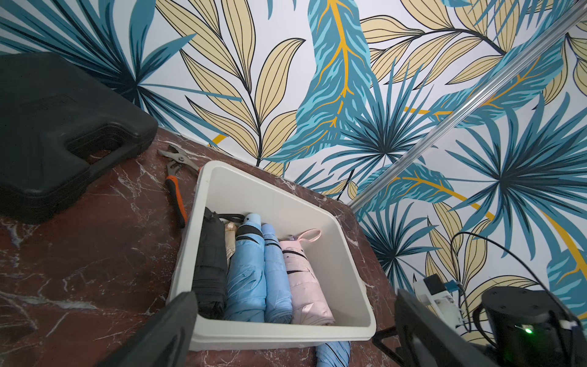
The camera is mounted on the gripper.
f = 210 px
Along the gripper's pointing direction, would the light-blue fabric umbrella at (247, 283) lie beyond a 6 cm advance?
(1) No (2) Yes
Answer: (2)
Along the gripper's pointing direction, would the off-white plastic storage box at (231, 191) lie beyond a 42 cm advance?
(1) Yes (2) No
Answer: (2)
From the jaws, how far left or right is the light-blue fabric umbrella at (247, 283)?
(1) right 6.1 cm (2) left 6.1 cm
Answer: (2)
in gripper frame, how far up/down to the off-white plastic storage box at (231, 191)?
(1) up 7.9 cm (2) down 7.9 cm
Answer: (2)
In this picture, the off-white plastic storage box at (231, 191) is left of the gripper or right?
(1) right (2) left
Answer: (2)
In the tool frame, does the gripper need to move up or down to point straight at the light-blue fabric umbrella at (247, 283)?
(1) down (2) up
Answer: (1)
